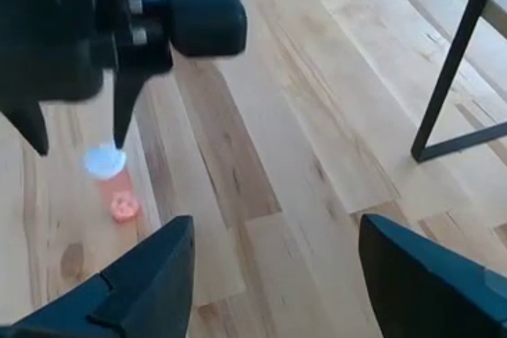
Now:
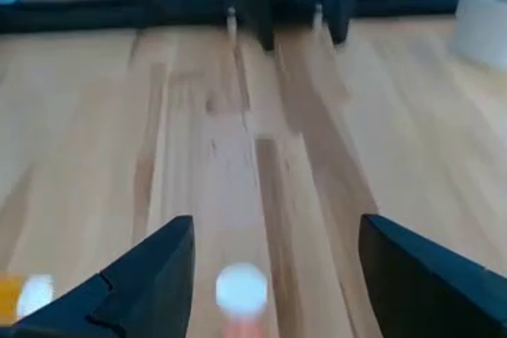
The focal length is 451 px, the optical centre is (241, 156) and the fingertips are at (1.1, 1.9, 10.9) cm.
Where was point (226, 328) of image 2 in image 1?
[107, 199]
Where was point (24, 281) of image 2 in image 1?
out of view
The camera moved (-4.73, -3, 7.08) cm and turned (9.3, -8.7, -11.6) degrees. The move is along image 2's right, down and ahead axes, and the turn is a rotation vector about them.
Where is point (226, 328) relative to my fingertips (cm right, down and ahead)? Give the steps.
Same point in image 1: (107, 199)
Lens distortion: small
Corrected for the turn = (107, 199) rotated by (-9.3, 8.7, 11.6) degrees = (163, 250)
Parallax in y = 250 - 328 = -78 px
Pixels from centre = 250 - 156 = 94 px
Depth = (focal length * move down - pixels from centre * move ahead) / parallax = (451 * (-3) - 94 * 7.08) / (-78) = (-1353 - 665.52) / (-78) = -2018.52 / (-78) = 25.9 cm
Right of the camera = (x - centre x) * depth / focal length = (226 - 241) * 25.9 / 451 = -0.9 cm
Down from the camera = (y - centre y) * depth / focal length = (328 - 156) * 25.9 / 451 = 9.9 cm
From the fingertips = (right, down, depth) - fingertips = (-0.9, 9.9, 25.9) - (1.1, 1.9, 10.9) = (-2.0, 8.0, 15.0) cm
Between the fingers? no
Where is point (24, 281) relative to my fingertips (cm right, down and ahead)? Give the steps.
Same point in image 1: out of view, so can't triangulate
Depth by eye: about 27.9 cm
Right of the camera: about -13.6 cm
Down from the camera: about 7.9 cm
From the fingertips = (right, down, depth) - fingertips = (-13.6, 7.9, 27.9) - (1.1, 1.9, 10.9) = (-14.7, 6.0, 17.0) cm
Between the fingers? no
